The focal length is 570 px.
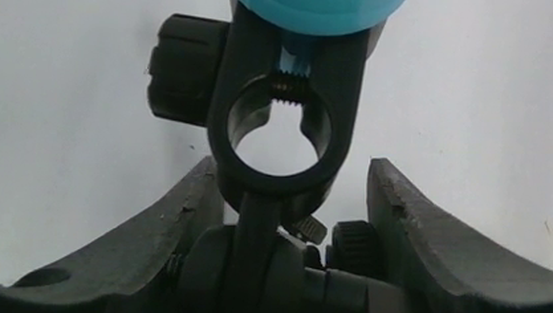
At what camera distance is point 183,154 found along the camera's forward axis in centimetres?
28.8

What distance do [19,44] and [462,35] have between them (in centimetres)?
24.0

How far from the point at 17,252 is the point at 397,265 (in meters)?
0.220

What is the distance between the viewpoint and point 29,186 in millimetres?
282

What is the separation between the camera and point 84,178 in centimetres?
28.4

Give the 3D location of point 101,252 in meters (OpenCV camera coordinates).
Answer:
(-0.027, 0.014, 0.090)

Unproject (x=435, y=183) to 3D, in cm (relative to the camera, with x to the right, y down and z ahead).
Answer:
(8.2, 1.4, 29.0)

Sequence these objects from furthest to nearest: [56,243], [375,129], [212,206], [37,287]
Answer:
[375,129]
[56,243]
[212,206]
[37,287]

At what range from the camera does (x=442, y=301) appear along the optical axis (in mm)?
79

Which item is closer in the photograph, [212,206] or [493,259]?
[493,259]

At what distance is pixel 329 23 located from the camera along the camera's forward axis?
9.5 cm

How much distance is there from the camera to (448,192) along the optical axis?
0.289 m

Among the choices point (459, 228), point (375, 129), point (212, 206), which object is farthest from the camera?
point (375, 129)

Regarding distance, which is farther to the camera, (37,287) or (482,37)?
(482,37)

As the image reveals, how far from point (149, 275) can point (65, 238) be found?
0.211 meters

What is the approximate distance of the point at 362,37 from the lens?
0.101 m

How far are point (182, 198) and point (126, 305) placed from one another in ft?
0.149

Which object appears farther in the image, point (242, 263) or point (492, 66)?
point (492, 66)

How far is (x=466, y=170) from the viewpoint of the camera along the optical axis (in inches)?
11.52

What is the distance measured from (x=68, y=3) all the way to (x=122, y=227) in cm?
24.2

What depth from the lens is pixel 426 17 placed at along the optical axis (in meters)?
0.314

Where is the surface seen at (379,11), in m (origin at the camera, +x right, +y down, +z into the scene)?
(0.018, -0.025, 0.095)
